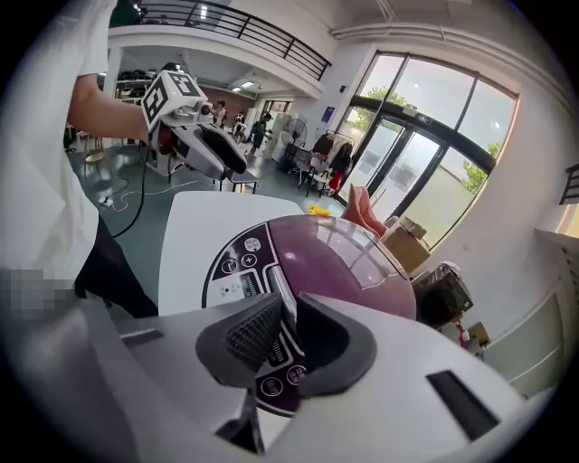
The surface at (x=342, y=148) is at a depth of 2.69m.
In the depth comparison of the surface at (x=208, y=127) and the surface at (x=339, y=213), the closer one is the surface at (x=208, y=127).
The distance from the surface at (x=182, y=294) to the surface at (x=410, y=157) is 3.54m.
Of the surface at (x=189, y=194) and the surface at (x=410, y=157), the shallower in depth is the surface at (x=189, y=194).
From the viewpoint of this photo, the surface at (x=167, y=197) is 1.44m away.
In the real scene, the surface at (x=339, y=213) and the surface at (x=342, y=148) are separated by 1.47m, point to point.
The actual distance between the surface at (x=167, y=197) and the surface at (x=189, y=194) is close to 1.58m.
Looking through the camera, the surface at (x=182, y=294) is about 0.24m away.
